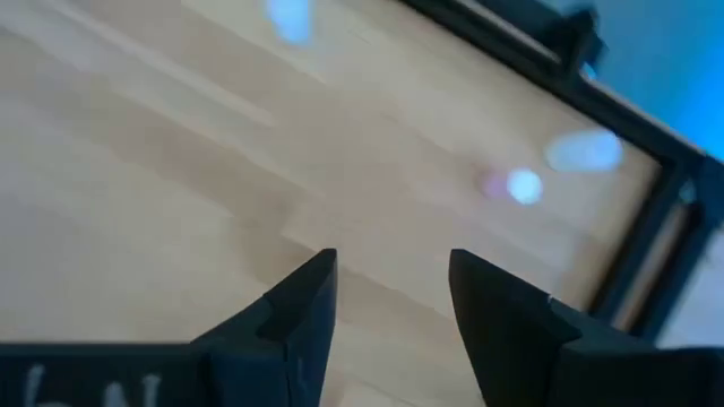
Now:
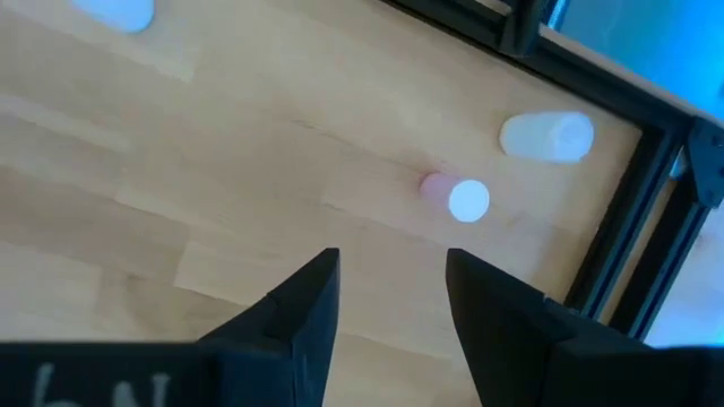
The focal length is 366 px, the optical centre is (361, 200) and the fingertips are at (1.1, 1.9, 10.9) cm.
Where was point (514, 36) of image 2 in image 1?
[562, 79]
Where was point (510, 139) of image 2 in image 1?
[554, 155]
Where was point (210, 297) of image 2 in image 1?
[306, 248]
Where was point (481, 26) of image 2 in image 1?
[540, 70]
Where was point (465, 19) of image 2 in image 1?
[529, 64]
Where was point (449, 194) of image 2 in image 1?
[502, 191]
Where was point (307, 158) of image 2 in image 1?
[397, 149]
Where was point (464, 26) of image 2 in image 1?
[528, 69]
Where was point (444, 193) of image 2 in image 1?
[497, 190]
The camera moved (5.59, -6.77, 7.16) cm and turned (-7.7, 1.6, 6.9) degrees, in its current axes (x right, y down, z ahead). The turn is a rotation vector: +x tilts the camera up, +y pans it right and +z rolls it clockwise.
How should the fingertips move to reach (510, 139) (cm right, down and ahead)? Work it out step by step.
In image 1: (554, 155)
Lens distortion: small
With the camera's turn undone = (554, 155) rotated by (7.7, -1.6, -6.9) degrees = (537, 82)
Disparity in y = 82 - 139 = -57 px
Pixels from centre = 82 - 200 = -118 px
Depth = (focal length * move down - pixels from centre * move ahead) / disparity = (366 * (-6.77) - (-118) * 7.16) / (-57) = (-2477.82 - (-844.88)) / (-57) = -1632.94 / (-57) = 28.6 cm
Right of the camera: about 11.8 cm
Down from the camera: about -4.8 cm
From the fingertips = (right, down, depth) - fingertips = (11.8, -4.8, 28.6) - (1.1, 1.9, 10.9) = (10.7, -6.7, 17.7) cm
Between the fingers? no
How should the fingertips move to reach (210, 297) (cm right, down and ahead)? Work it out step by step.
In image 1: (306, 248)
Lens distortion: small
With the camera's turn undone = (306, 248) rotated by (7.7, -1.6, -6.9) degrees = (299, 206)
Disparity in y = 206 - 297 = -91 px
Pixels from centre = 206 - 200 = 6 px
Depth = (focal length * move down - pixels from centre * move ahead) / disparity = (366 * (-6.77) - 6 * 7.16) / (-91) = (-2477.82 - 42.96) / (-91) = -2520.78 / (-91) = 27.7 cm
Right of the camera: about -11.5 cm
Down from the camera: about 7.5 cm
From the fingertips = (right, down, depth) - fingertips = (-11.5, 7.5, 27.7) - (1.1, 1.9, 10.9) = (-12.6, 5.6, 16.8) cm
Between the fingers? no
